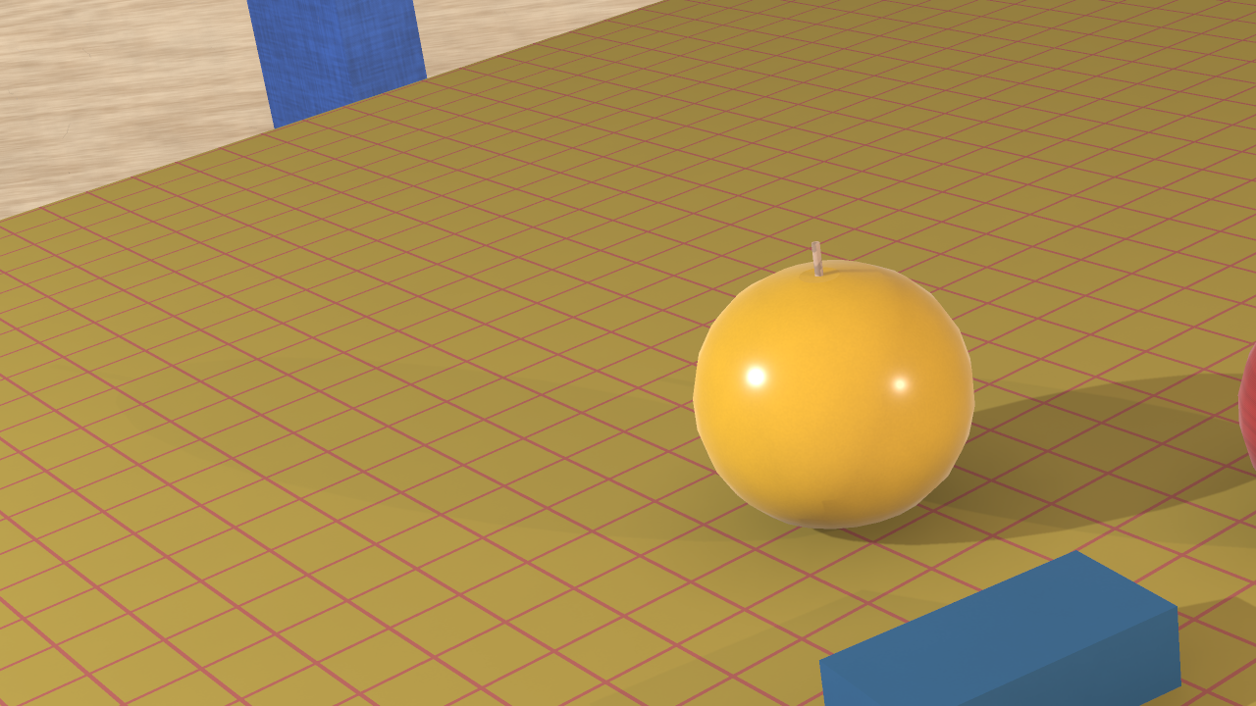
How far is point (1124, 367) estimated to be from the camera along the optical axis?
742 millimetres

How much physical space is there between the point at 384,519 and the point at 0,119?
7.757ft

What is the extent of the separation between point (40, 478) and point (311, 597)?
0.161 m

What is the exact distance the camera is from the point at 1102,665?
0.547 metres

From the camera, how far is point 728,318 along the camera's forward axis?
0.650 m

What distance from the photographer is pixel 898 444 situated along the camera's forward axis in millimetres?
627

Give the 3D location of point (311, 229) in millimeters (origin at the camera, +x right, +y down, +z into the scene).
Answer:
(-143, -56, 994)

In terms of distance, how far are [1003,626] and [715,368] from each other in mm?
128

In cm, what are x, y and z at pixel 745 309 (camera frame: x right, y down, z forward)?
(3.4, -1.3, 64.6)

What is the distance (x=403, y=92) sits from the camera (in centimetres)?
118.2

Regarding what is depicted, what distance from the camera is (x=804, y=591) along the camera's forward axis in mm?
635

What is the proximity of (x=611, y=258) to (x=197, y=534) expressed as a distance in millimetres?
247

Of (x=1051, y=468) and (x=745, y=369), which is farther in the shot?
(x=1051, y=468)

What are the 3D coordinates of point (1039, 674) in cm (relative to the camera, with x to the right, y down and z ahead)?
(10.0, 7.8, 53.8)

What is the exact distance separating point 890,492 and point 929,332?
1.87 inches

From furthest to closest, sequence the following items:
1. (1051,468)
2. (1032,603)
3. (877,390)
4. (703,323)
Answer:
(703,323), (1051,468), (877,390), (1032,603)

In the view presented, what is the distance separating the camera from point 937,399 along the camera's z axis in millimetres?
631

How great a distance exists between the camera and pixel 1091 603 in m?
0.561

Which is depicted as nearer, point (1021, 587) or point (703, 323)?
point (1021, 587)

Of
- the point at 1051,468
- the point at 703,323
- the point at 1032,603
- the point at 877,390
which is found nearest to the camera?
the point at 1032,603

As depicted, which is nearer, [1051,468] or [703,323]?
[1051,468]

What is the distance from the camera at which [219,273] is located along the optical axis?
3.146 ft

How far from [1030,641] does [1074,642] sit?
0.43 inches
